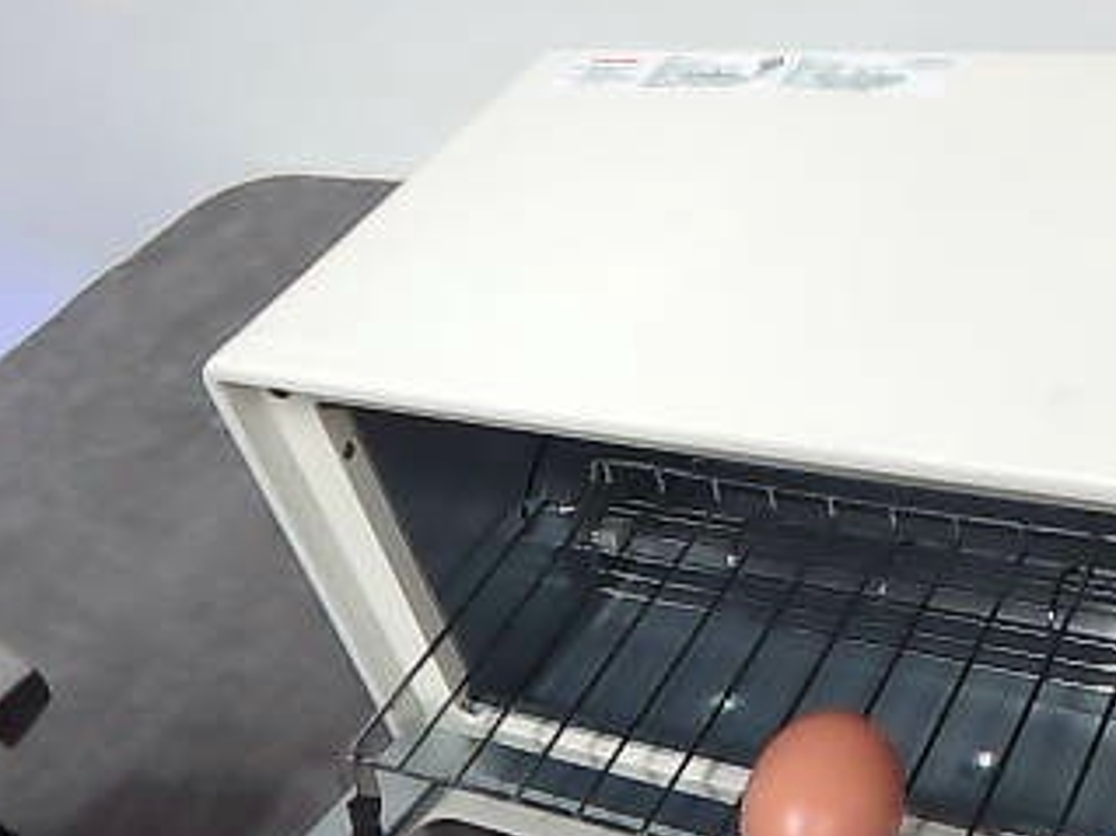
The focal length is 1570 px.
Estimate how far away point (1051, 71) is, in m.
0.491
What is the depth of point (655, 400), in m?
0.405
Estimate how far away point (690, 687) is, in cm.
59.0
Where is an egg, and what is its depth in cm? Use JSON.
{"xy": [820, 809], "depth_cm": 43.6}
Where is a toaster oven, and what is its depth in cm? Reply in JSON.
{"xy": [1079, 418], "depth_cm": 36.4}
